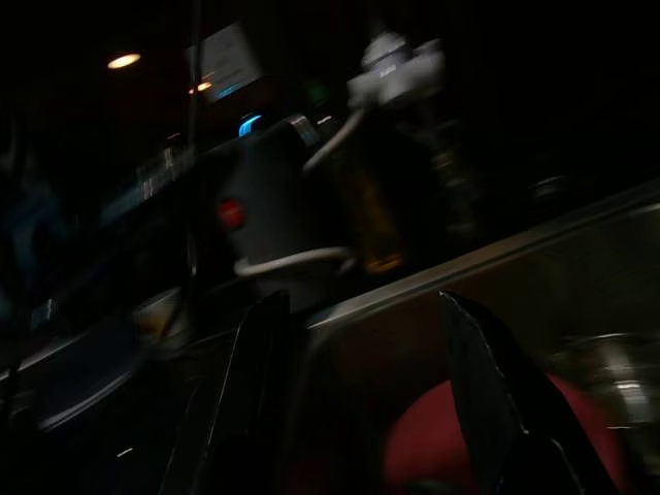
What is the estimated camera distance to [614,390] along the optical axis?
0.441 meters

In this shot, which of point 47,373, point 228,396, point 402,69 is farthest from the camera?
point 47,373

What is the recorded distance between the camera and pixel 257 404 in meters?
0.068

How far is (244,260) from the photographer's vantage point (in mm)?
545

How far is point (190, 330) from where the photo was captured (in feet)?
2.158

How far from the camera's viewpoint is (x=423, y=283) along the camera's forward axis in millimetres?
527

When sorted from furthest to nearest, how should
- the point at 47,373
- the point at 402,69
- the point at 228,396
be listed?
the point at 47,373, the point at 402,69, the point at 228,396

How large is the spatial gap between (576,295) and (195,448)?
539 mm

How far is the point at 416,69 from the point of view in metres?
0.390

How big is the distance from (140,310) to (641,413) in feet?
2.073

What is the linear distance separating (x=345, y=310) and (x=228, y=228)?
184 mm

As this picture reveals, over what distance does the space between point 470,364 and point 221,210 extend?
48.0cm

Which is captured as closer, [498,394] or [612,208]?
[498,394]

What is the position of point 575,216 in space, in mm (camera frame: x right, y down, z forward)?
(302, -26, 504)

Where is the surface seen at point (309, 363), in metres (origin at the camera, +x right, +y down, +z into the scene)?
(-0.019, 0.146, 0.489)

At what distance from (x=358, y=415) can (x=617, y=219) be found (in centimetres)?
38.0

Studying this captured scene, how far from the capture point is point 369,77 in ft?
1.319

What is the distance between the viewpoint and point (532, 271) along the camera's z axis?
0.501 m

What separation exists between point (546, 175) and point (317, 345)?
1.266 feet

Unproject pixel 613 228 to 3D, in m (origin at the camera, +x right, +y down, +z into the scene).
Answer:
(0.330, -0.010, 0.479)

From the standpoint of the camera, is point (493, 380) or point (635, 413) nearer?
point (493, 380)

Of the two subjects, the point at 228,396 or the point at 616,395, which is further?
the point at 616,395

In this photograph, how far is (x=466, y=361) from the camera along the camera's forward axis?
0.089 metres
